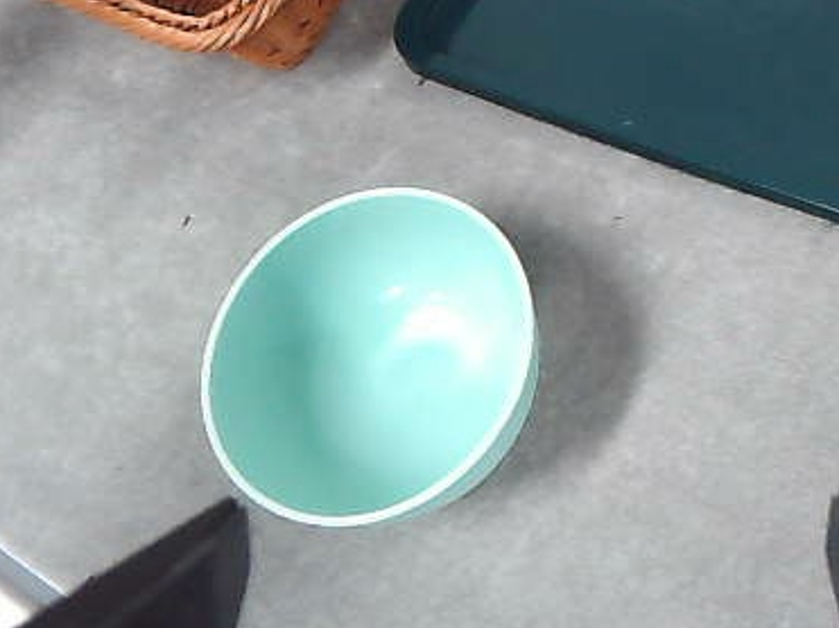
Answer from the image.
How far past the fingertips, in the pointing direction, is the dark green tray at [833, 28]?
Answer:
roughly 30.5 cm
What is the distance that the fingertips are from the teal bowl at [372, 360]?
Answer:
roughly 27.9 cm
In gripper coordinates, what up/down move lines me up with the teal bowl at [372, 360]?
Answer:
down 9.8 cm
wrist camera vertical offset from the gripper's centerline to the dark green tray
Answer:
up 2.1 cm
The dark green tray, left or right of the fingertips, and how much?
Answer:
right 11.5 cm
